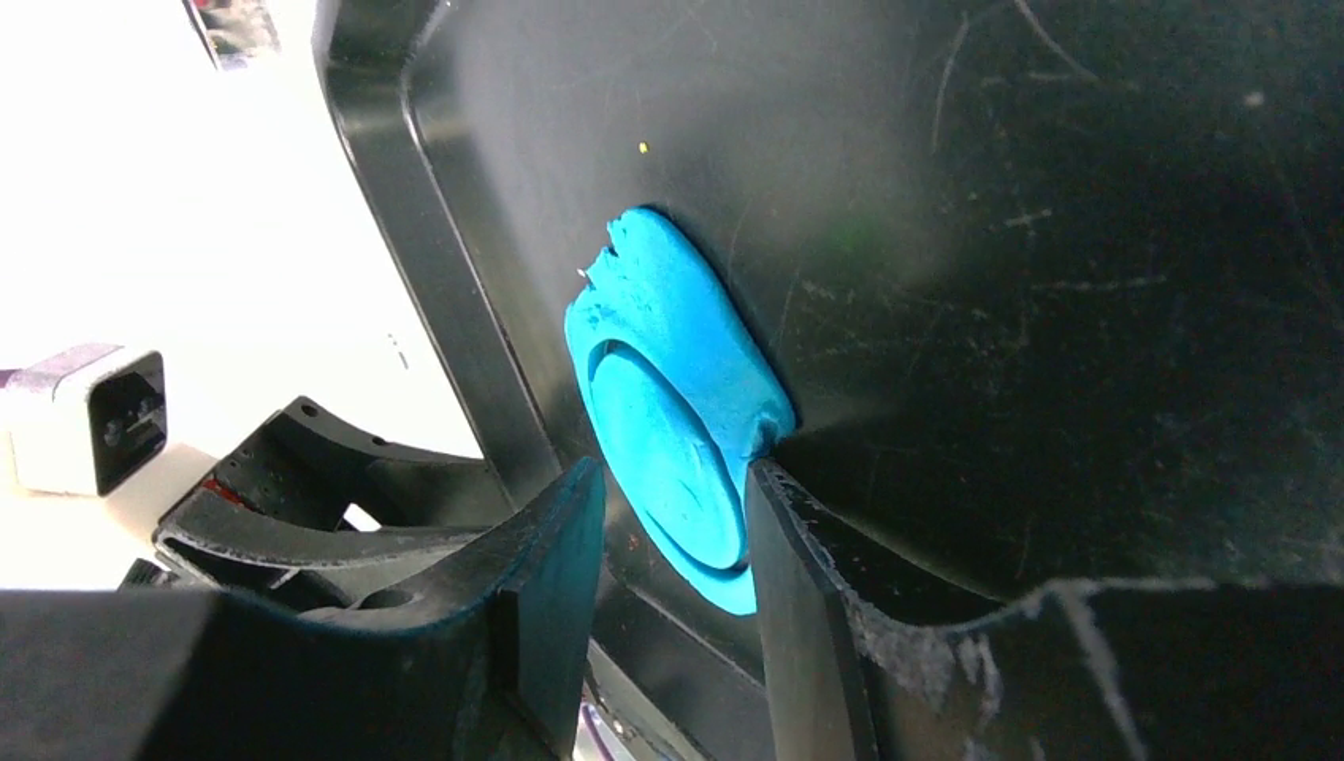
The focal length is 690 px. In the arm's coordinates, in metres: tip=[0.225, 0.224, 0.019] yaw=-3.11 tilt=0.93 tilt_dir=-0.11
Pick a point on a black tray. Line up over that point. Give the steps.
Black tray: pixel (1000, 194)
Going straight down, the gripper lands at: (720, 446)
Offset right in the picture ≈ 0.041 m
Offset up in the picture ≈ 0.078 m
Picture right, in the arm's axes = (cos(yaw), sin(yaw)) = (cos(-3.11), sin(-3.11)) = (-1.000, -0.032)
Picture up, in the arm's axes = (-sin(yaw), cos(yaw)) = (0.032, -1.000)
Move = offset right * picture right + offset up * picture up = 0.041 * (-1.000, -0.032) + 0.078 * (0.032, -1.000) = (-0.039, -0.079) m
New position = tip + move = (0.225, 0.224) + (-0.039, -0.079) = (0.186, 0.145) m
Distance to move = sqrt((-0.039)^2 + (-0.079)^2) = 0.088 m
Lined up before moving (within 0.02 m)? 0.088 >= 0.02, so no
